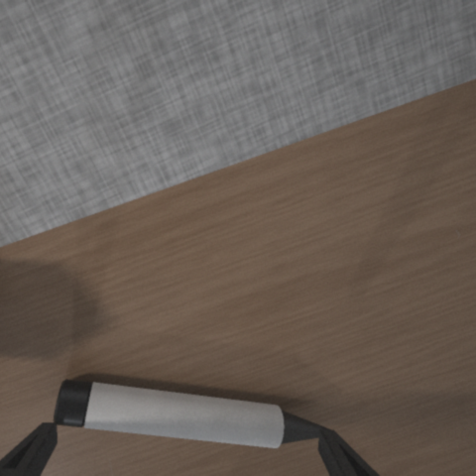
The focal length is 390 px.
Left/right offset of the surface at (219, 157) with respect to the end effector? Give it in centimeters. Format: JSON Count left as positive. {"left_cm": -1.1}
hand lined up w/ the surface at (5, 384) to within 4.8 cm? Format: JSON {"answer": false}
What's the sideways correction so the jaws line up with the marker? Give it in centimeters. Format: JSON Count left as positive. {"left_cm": 0.4}
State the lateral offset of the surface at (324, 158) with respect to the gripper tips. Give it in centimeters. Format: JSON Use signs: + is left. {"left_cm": -4.9}
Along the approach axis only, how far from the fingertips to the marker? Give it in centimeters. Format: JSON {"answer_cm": 0.7}
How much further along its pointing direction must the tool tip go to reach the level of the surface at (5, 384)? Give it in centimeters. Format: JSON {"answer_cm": 1.3}
